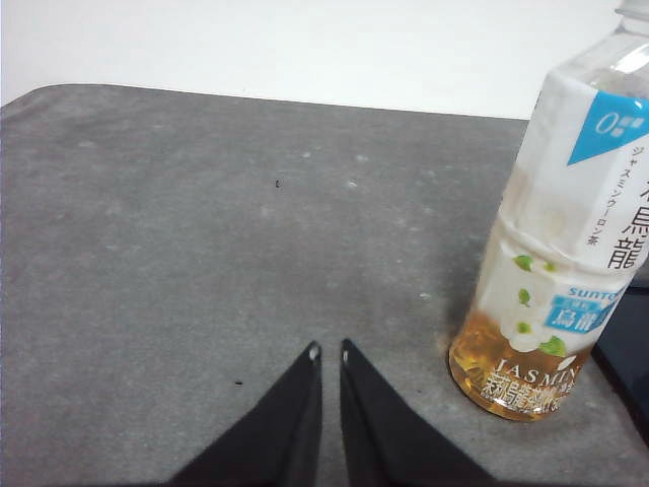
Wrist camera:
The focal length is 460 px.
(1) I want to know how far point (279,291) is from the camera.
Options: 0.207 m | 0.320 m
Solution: 0.320 m
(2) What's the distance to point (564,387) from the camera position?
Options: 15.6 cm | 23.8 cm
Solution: 23.8 cm
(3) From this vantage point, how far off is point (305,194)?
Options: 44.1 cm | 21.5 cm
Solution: 44.1 cm
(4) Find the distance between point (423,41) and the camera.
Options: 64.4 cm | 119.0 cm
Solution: 64.4 cm
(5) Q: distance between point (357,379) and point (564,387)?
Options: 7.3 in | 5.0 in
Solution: 7.3 in
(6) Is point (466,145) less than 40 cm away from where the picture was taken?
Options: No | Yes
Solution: No
